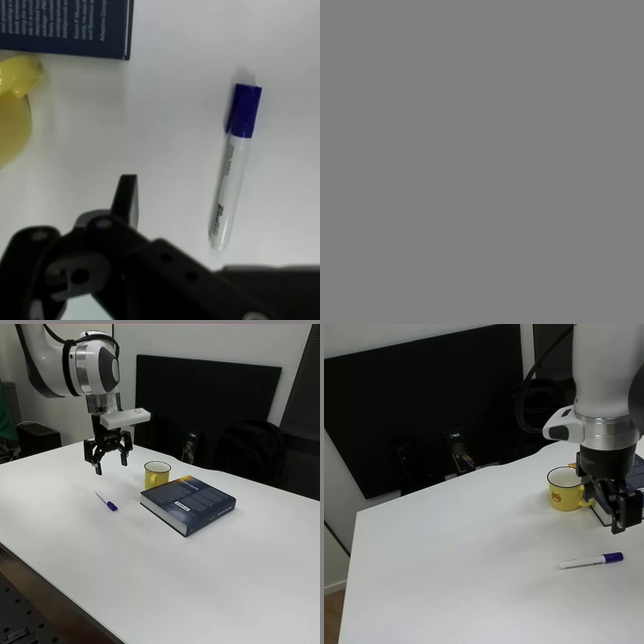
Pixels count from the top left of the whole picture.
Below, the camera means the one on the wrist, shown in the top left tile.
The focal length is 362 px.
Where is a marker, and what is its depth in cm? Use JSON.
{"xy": [234, 173], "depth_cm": 27.0}
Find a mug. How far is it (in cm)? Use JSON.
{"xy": [5, 128], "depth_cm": 23.1}
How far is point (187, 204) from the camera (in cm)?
29.0
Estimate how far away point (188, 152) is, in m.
0.280
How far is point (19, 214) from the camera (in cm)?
30.1
